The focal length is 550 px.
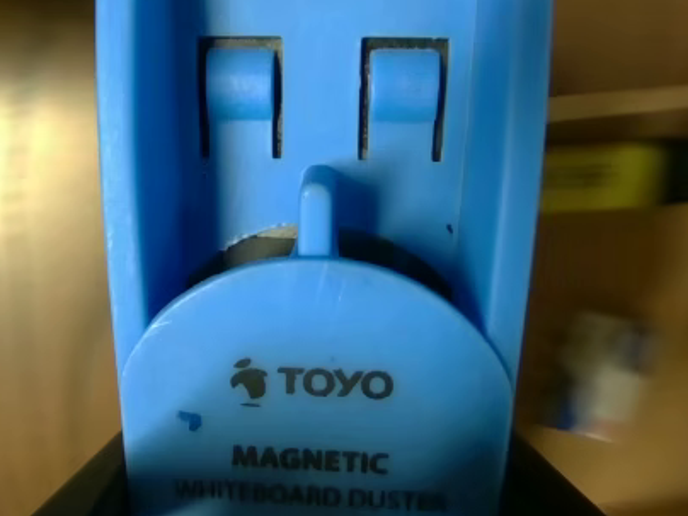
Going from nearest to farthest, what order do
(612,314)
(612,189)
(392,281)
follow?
(392,281) < (612,189) < (612,314)

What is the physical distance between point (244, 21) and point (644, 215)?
211 millimetres

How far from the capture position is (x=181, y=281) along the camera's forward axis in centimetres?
7.4

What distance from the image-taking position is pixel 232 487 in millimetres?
70

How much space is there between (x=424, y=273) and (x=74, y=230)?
0.585 feet

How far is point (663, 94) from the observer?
0.206m

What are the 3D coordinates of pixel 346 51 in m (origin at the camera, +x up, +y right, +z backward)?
(0.027, 0.000, -0.072)

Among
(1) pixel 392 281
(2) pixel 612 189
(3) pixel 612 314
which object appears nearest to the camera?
(1) pixel 392 281

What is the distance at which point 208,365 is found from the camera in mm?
66

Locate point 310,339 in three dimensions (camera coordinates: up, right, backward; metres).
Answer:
(-0.010, -0.004, -0.066)

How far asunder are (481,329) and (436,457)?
17mm

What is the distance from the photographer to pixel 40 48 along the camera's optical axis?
194 mm

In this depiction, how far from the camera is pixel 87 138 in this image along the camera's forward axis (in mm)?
203

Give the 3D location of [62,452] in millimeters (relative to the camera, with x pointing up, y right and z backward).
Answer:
(-85, -124, -232)

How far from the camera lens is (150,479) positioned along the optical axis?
0.231 ft

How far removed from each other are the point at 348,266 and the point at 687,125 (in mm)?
204

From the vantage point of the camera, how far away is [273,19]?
0.234ft

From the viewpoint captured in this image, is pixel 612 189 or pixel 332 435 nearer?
pixel 332 435

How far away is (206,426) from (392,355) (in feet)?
0.082

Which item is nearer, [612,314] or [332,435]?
[332,435]

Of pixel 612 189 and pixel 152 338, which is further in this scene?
pixel 612 189

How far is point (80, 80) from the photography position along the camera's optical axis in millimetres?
198
